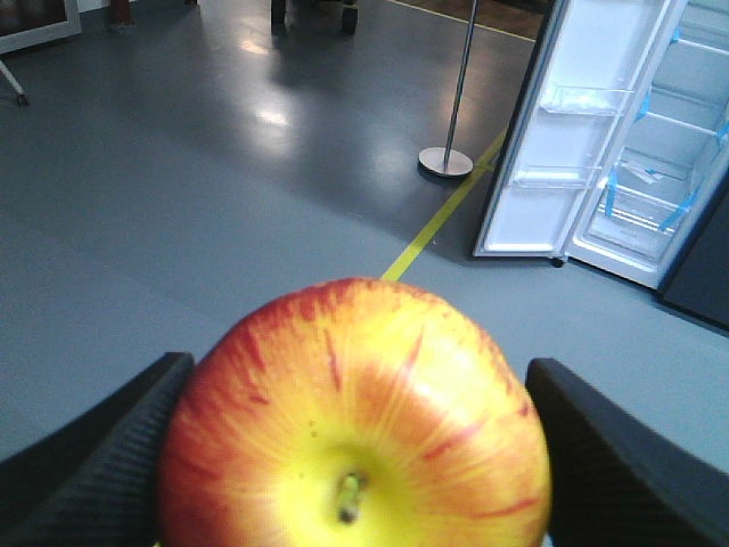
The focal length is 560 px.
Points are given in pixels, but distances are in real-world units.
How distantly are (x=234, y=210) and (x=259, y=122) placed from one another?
2.748 ft

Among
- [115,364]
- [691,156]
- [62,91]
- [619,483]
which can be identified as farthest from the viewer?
[62,91]

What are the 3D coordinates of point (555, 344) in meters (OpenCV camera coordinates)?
(0.644, 0.301, 1.887)

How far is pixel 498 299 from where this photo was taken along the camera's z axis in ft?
6.69

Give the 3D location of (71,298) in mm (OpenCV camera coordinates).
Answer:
(-916, 137, 1787)

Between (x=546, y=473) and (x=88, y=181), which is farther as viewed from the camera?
(x=88, y=181)

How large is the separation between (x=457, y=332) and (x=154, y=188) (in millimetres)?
2425

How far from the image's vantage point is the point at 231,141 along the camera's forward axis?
2.75 metres

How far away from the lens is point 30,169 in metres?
2.34

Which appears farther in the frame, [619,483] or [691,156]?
[691,156]

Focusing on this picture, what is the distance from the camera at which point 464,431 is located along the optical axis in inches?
3.56

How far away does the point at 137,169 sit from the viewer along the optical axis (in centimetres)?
243.8

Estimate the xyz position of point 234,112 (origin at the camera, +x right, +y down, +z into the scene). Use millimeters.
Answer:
(-683, -759, 3007)

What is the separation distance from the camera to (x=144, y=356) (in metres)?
1.63

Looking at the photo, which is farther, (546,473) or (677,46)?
(677,46)

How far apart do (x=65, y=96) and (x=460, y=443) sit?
129.53 inches

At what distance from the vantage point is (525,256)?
89.20 inches

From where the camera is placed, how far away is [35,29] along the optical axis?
3128 millimetres

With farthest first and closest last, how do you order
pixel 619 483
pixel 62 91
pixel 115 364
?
pixel 62 91 > pixel 115 364 > pixel 619 483

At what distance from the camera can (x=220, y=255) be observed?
80.56 inches

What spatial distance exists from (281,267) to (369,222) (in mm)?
470

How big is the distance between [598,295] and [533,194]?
48.5 cm

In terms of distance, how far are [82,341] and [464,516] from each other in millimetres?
1787
